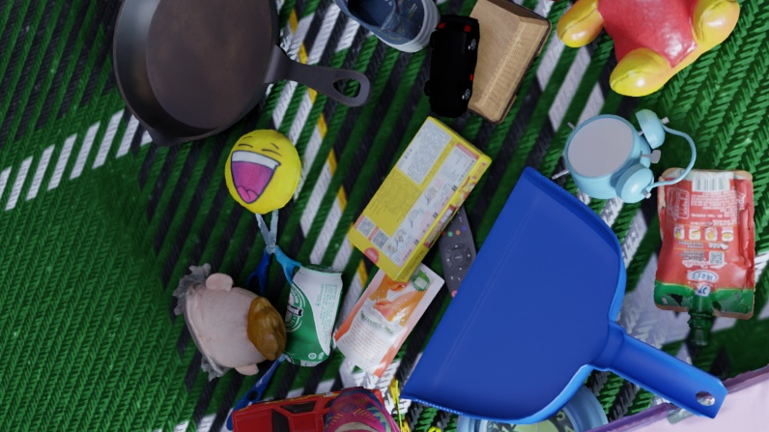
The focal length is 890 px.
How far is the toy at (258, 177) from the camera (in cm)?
96.9
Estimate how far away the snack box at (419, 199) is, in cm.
87.7
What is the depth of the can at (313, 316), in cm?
92.7
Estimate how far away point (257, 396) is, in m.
0.969
